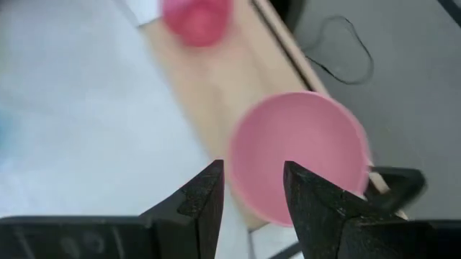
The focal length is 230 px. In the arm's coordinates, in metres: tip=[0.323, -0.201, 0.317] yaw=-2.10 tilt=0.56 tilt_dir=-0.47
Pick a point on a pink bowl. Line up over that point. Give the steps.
Pink bowl: pixel (300, 129)
Spot straight below the gripper: (247, 175)
Offset right in the image ≈ 0.068 m
Offset up in the image ≈ 0.057 m
Image right, in the arm's axes = (cos(yaw), sin(yaw)) = (cos(-2.10), sin(-2.10)) = (-0.505, -0.863)
Image up, in the arm's axes = (-sin(yaw), cos(yaw)) = (0.863, -0.505)
Move = offset right × image right + offset up × image up = 0.068 × (-0.505, -0.863) + 0.057 × (0.863, -0.505) = (0.015, -0.087) m
New position = tip + move = (0.323, -0.201) + (0.015, -0.087) = (0.338, -0.288) m
Length of the move = √(0.015² + (-0.087)²) = 0.088 m
Lined up already (within 0.02 m)? 0.088 ≥ 0.02, so no
